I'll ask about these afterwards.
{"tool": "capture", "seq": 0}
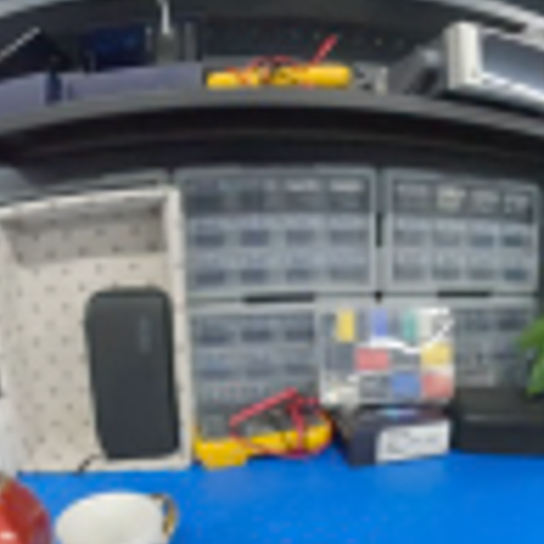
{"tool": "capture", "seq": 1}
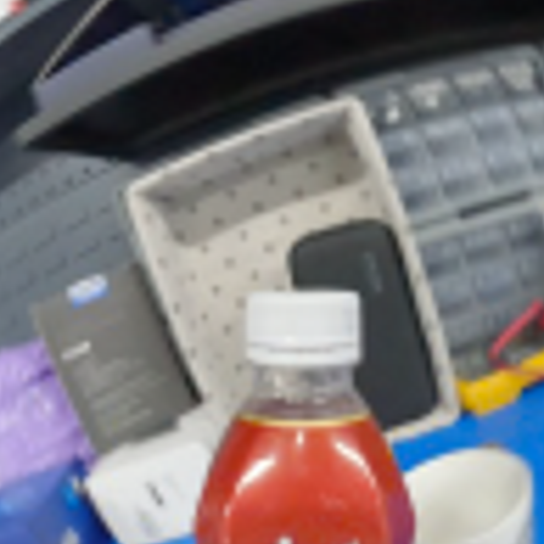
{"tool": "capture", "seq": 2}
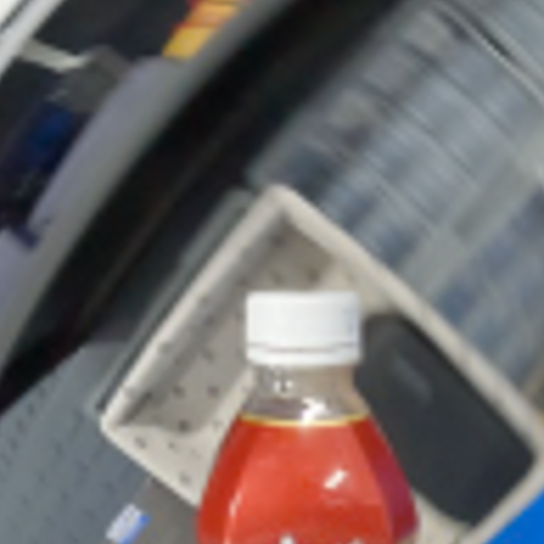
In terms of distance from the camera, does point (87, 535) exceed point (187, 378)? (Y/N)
Y

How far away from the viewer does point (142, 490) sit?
around 43.1 cm

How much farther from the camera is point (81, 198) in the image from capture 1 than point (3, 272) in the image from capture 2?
37.0 cm

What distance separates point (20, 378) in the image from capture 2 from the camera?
around 41.9 cm

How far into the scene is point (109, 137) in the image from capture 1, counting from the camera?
around 60.0 cm

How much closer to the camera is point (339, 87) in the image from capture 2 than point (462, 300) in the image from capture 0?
26.6 cm

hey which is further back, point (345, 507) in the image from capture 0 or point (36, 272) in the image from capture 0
point (36, 272) in the image from capture 0

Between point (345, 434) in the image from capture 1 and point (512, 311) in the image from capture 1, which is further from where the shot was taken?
point (512, 311) in the image from capture 1

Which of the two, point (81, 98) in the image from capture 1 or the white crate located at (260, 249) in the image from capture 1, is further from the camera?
the white crate located at (260, 249) in the image from capture 1

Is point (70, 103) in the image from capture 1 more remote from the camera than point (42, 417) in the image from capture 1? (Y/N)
N

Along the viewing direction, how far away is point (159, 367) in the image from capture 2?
around 40.3 cm

